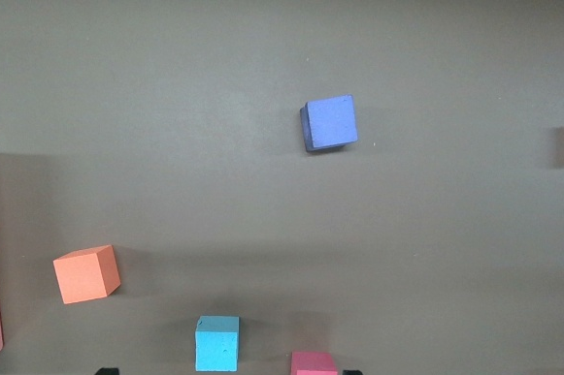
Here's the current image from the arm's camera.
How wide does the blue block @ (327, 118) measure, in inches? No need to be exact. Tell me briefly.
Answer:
A grasp on the blue block @ (327, 118) requires a jaw opening of about 3 in.
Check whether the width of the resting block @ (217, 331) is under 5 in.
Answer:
Yep
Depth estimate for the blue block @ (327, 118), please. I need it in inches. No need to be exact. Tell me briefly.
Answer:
The z-distance from the camera to the blue block @ (327, 118) is 19 in.
